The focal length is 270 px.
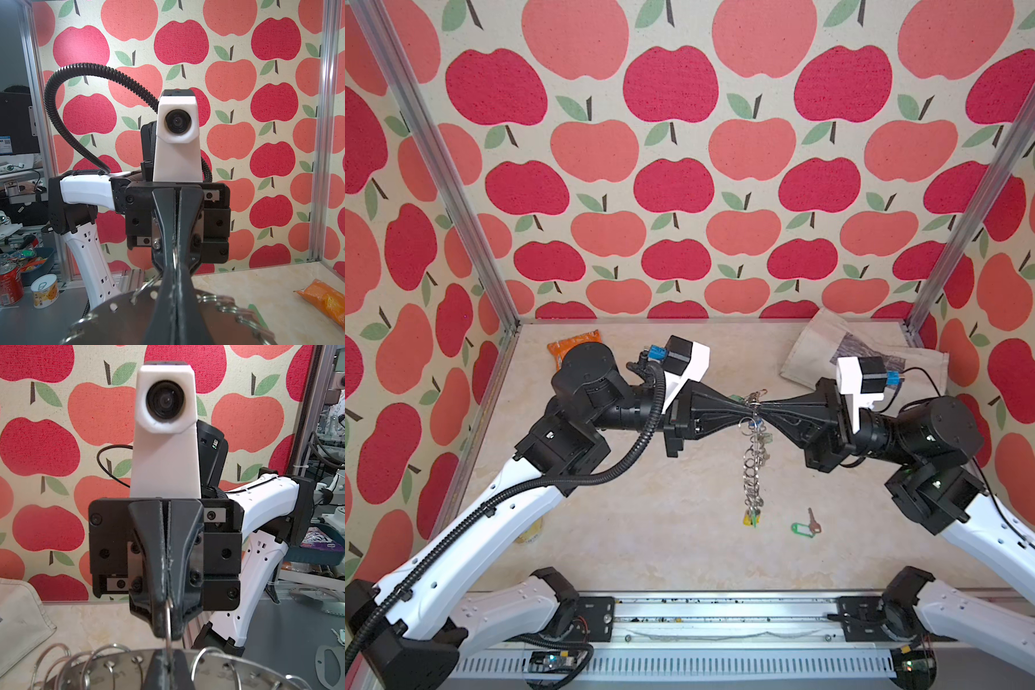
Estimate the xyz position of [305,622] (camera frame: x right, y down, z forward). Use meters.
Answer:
(0.364, 0.270, 0.756)

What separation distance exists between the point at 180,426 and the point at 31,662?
0.63m

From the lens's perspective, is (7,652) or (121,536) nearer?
(121,536)

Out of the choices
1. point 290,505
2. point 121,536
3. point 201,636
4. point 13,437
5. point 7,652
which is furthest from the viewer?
point 13,437

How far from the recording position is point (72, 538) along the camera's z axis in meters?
0.74

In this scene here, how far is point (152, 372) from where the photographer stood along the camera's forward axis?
0.14 metres

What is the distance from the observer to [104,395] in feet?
2.00

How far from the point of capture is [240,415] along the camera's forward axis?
666mm

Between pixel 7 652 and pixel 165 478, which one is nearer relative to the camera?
pixel 165 478

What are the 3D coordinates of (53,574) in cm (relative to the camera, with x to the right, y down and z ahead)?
(-34.9, 15.4, 77.9)

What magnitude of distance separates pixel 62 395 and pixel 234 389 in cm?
40.3

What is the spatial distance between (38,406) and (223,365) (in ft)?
1.44

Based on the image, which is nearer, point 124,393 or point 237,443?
point 124,393

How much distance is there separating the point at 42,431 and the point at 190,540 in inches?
24.30

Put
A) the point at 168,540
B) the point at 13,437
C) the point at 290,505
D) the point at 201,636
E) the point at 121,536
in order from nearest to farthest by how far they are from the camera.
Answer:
the point at 168,540, the point at 121,536, the point at 290,505, the point at 201,636, the point at 13,437

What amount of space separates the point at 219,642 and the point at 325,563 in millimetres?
566

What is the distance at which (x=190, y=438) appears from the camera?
16.8 centimetres

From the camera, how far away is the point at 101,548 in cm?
17.4

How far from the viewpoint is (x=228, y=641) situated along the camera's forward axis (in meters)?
0.48

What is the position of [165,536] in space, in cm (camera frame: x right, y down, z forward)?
(-0.4, 0.9, 13.5)

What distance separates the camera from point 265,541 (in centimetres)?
49.5

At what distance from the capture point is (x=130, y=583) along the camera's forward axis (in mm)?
166

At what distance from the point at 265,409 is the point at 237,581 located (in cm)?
60.4
